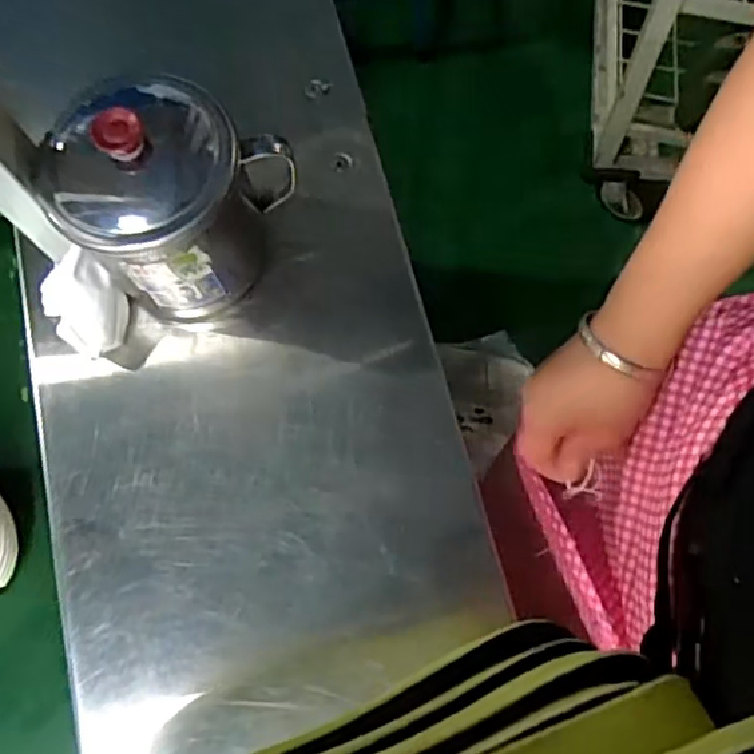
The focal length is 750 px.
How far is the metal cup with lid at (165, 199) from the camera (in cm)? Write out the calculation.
Endpoints: (61, 114), (260, 273)
True span ~ 13.7 cm
Span in pixels = sqrt((260 - 61)**2 + (273 - 114)**2) = 255 px
Distance = focal length * true span / span in pixels = 750 * 13.7 / 255 = 40.3 cm
